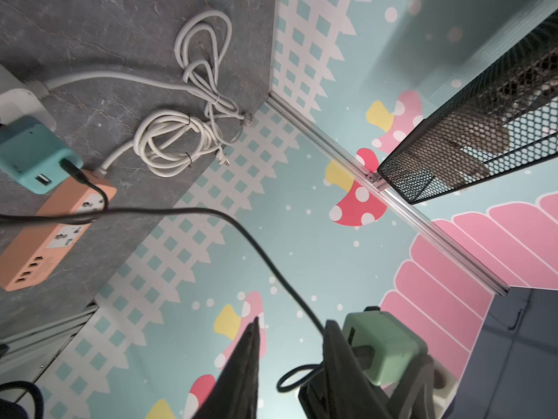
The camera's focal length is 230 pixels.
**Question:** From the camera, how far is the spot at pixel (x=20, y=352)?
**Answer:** The spot at pixel (x=20, y=352) has a depth from the camera of 45.9 cm.

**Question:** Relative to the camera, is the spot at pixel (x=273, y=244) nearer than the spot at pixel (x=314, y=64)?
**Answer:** no

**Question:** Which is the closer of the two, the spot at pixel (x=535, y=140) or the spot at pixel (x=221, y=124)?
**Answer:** Of the spot at pixel (x=535, y=140) and the spot at pixel (x=221, y=124), the camera is closer to the spot at pixel (x=535, y=140).

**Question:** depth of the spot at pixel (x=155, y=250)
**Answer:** The distance from the camera to the spot at pixel (x=155, y=250) is 66.2 cm.

